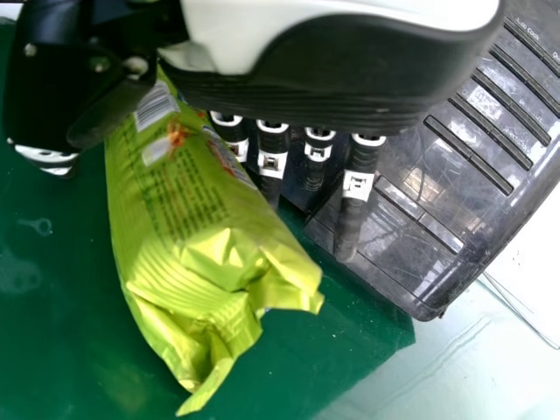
### Give the depth of the surface at <529, 170> relative to the camera.
From the viewpoint of this photo, the surface at <529, 170> is 158 mm away.

### How far is the surface at <42, 254> from me, looking through this camera?
The range from the camera to the surface at <42, 254> is 84 mm.

### Farther one, the surface at <353, 336> or the surface at <332, 194>?
Comparing the surface at <353, 336> with the surface at <332, 194>, the object at greater depth is the surface at <332, 194>.

### How far does the camera sit from the surface at <542, 192>?
The distance from the camera to the surface at <542, 192> is 158 mm.

### Looking at this photo, what's the depth of the surface at <333, 298>?
Along the camera's viewing axis, the surface at <333, 298> is 187 mm out.

### Depth to the surface at <436, 109>, please.
Along the camera's viewing axis, the surface at <436, 109> is 169 mm out.

### Quick check: how far is the surface at <529, 170> from the surface at <42, 254>?
A straight line from the surface at <529, 170> to the surface at <42, 254> would be 238 mm long.

